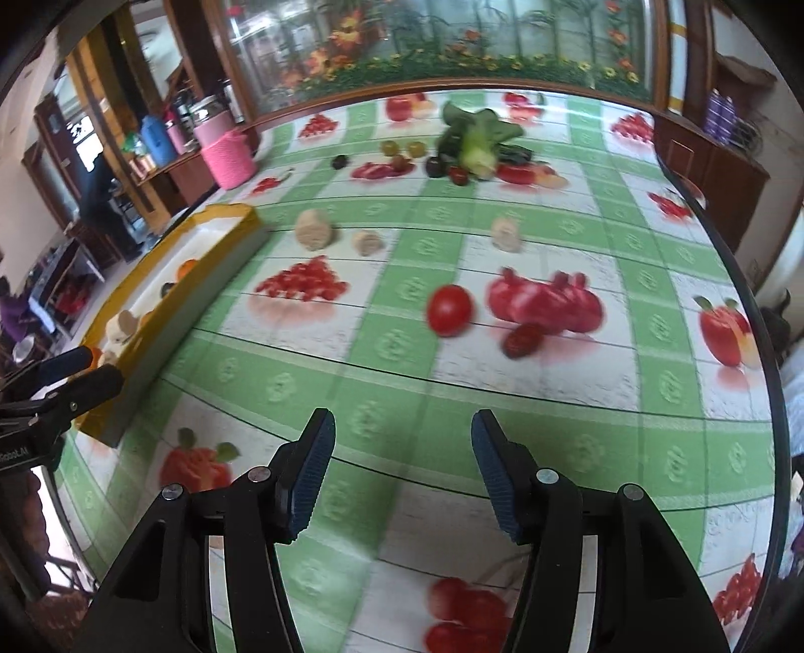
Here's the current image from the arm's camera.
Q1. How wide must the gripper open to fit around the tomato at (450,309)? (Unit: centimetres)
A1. Approximately 3 cm.

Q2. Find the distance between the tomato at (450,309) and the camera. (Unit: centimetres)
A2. It's about 18 cm away.

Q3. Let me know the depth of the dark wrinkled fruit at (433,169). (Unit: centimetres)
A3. The camera is 32 cm from the dark wrinkled fruit at (433,169).

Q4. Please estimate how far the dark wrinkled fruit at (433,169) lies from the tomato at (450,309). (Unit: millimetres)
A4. Roughly 221 mm in a straight line.

